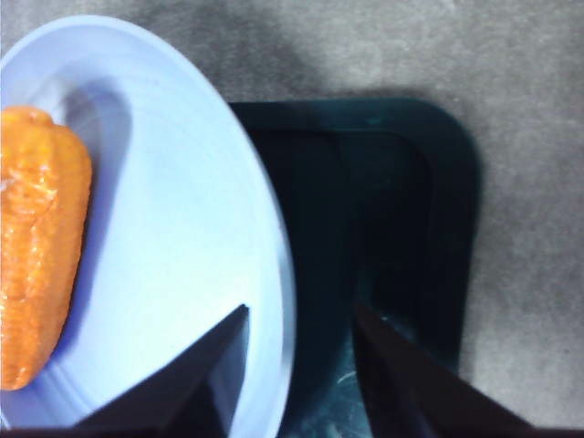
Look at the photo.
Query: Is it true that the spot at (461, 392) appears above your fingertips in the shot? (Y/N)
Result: N.
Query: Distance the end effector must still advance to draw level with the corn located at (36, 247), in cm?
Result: Measured along the approach axis, the fingertips are short of the corn located at (36, 247) by 4.6 centimetres.
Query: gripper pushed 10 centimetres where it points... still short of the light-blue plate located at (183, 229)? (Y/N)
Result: N
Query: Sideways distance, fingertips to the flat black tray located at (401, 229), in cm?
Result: The sideways correction needed to align the end effector with the flat black tray located at (401, 229) is 3.0 centimetres right.
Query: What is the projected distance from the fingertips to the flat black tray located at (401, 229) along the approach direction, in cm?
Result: The forward distance from the fingertips along the gripper's pointing direction to the flat black tray located at (401, 229) is 1.1 centimetres.
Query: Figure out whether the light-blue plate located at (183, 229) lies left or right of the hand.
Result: With respect to the fingers, the light-blue plate located at (183, 229) is located on the left.
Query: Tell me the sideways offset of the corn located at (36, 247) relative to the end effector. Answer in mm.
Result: To line the gripper up with the corn located at (36, 247), it needs to move 106 millimetres left.
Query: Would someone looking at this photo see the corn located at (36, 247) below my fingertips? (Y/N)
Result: N.
